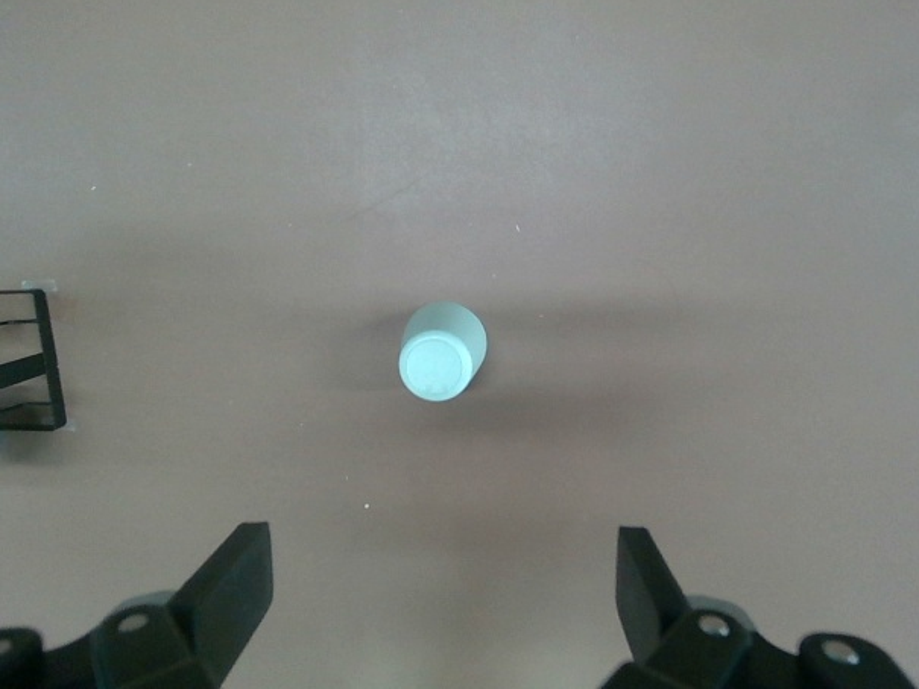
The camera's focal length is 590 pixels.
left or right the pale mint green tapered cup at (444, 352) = Left
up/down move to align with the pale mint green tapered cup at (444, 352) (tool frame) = 0.8 centimeters up
